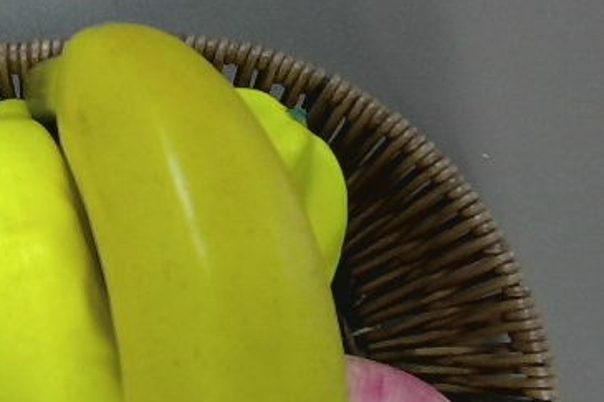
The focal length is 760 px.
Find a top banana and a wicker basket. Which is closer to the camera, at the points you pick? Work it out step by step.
Top banana: at (217, 283), depth ≈ 10.7 cm
Wicker basket: at (434, 303), depth ≈ 24.4 cm
Depths: 10.7 < 24.4
Closer: top banana
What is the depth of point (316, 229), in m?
0.203
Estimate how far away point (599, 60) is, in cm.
26.2
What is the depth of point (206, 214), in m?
0.110
